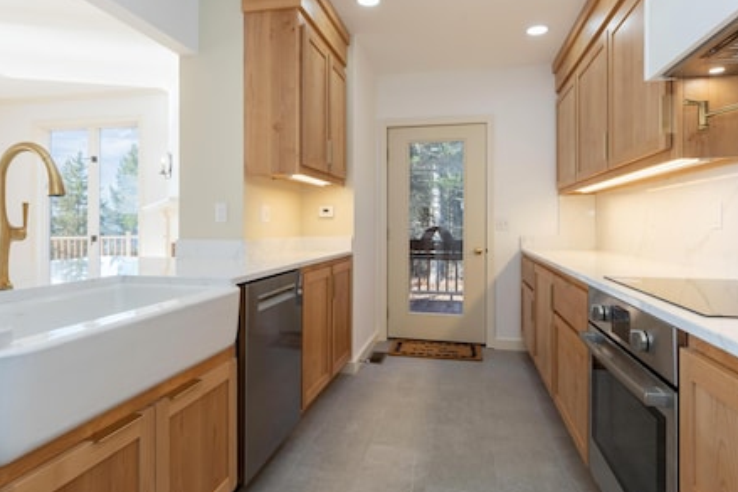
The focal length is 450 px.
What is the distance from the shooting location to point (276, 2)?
96.8 inches

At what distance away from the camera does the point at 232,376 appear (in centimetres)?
166

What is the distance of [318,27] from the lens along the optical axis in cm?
272

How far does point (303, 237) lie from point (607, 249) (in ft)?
7.75

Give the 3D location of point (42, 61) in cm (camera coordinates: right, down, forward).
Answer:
(-318, -181, 431)

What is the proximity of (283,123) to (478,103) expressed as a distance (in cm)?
217

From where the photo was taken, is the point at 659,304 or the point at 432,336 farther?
the point at 432,336

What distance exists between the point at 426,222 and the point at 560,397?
2.13 m

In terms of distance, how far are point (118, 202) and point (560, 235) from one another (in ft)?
16.1

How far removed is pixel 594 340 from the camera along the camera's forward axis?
5.56 feet

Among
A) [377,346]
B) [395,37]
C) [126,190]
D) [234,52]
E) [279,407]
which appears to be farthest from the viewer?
[126,190]

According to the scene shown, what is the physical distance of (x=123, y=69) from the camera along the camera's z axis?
4.47 m

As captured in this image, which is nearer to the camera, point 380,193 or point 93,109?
point 380,193

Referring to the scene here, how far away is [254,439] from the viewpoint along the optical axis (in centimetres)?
181

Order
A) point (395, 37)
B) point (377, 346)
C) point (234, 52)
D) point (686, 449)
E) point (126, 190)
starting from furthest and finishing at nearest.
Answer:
point (126, 190) > point (377, 346) > point (395, 37) > point (234, 52) > point (686, 449)

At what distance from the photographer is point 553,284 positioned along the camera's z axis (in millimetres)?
2535

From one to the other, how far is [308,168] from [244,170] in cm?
37

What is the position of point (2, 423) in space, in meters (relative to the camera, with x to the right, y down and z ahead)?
(-0.65, 0.31, 0.80)

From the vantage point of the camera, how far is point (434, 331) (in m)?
4.19

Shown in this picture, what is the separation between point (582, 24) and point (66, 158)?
5734 mm

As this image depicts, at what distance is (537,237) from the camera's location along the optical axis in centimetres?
389

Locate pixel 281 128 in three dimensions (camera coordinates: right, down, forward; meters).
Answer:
(-0.50, -0.68, 2.53)

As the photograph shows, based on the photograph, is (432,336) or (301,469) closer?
(301,469)
